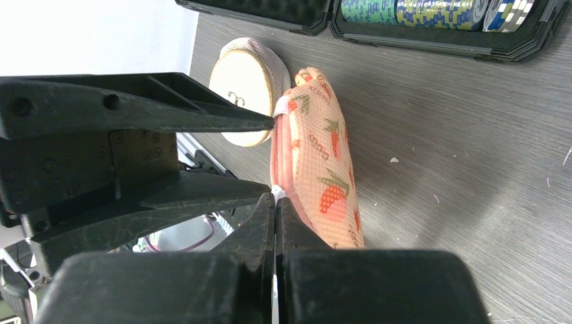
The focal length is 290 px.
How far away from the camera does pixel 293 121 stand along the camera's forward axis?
0.167 m

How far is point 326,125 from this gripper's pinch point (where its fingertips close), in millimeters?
64

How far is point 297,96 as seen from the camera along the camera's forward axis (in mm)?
181

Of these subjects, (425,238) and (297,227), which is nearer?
(297,227)

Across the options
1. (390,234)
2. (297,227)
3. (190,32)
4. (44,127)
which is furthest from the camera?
(190,32)

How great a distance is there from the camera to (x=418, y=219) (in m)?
0.339

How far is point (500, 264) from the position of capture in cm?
28.3

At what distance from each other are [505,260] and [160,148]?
1.071 feet

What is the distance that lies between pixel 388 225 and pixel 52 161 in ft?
1.130

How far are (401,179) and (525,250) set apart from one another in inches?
5.24

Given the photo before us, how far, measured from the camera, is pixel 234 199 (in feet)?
0.559

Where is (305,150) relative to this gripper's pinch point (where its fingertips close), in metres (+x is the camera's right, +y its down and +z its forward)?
(0.016, -0.027, 0.015)

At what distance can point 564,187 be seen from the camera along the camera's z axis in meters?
0.246

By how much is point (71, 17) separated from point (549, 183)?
844 mm

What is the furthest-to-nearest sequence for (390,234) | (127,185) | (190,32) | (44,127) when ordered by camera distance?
1. (190,32)
2. (390,234)
3. (127,185)
4. (44,127)

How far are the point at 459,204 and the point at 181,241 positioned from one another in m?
0.656

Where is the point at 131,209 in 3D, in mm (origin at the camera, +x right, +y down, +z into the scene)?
(-81, 24, 157)

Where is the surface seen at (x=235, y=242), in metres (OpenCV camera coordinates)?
(-0.014, 0.022, 0.085)

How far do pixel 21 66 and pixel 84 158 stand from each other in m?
0.667

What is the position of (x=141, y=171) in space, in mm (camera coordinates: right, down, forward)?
(-89, 3, 184)

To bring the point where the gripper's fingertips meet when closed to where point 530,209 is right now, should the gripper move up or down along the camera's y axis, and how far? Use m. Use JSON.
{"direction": "down", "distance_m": 0.022}

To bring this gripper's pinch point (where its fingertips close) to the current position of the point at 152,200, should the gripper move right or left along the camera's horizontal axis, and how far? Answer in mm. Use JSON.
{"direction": "left", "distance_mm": 70}

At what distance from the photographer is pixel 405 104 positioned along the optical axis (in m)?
0.343

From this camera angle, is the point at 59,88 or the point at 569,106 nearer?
the point at 59,88

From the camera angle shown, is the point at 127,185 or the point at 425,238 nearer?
the point at 127,185

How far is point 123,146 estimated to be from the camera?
169mm

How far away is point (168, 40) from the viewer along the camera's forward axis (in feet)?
2.488
